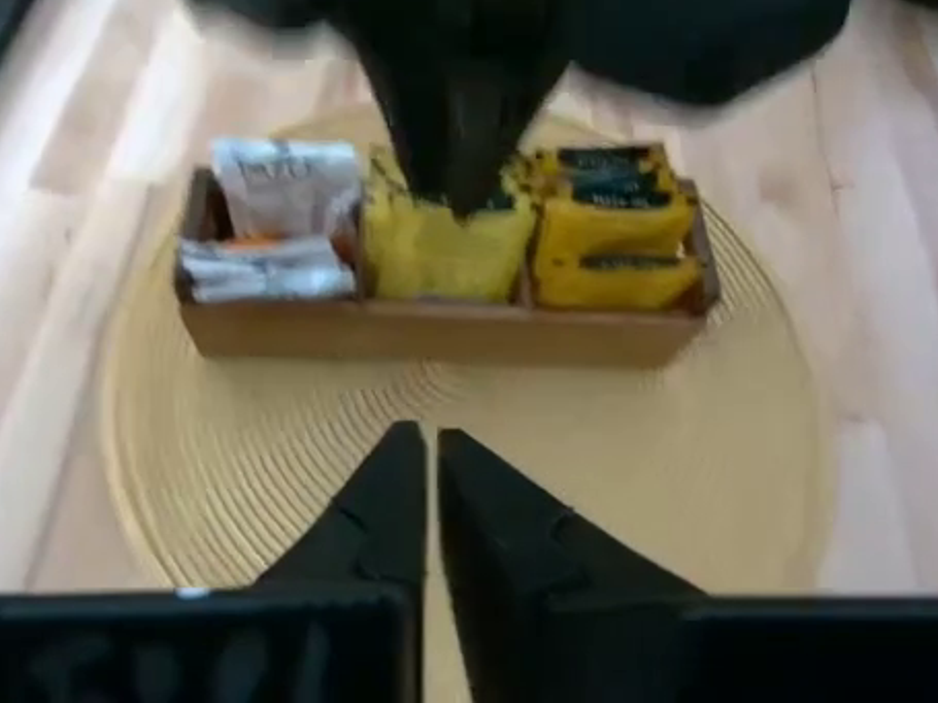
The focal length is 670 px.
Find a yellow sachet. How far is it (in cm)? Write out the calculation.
Pixel: (607, 283)
Edge pixels: (537, 283), (693, 283)
Span in the image = 693 - 537 = 156 px
Physical span: about 6.7 cm
Distance from the camera = focal length * physical span / span in the image = 670 * 6.7 / 156 = 28.8 cm
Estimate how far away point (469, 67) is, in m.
0.179
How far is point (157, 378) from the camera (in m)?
0.338
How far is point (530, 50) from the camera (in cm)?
16.6
